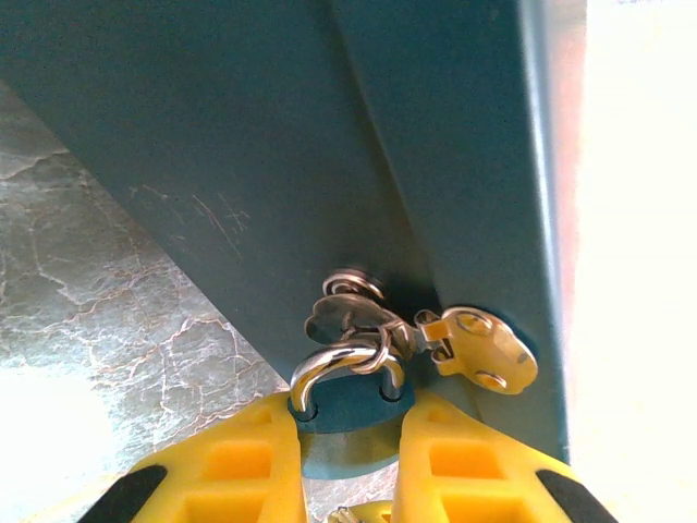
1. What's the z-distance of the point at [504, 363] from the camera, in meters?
It's 0.063 meters away.
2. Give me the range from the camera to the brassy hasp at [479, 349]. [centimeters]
Depth: 6.3 centimeters.
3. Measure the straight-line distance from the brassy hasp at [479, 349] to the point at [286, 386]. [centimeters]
My estimate is 11.8 centimeters.
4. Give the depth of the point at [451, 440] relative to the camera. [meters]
The camera is 0.071 meters from the point at [451, 440].
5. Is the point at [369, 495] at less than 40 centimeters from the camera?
Yes.
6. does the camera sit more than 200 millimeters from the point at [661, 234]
Yes.
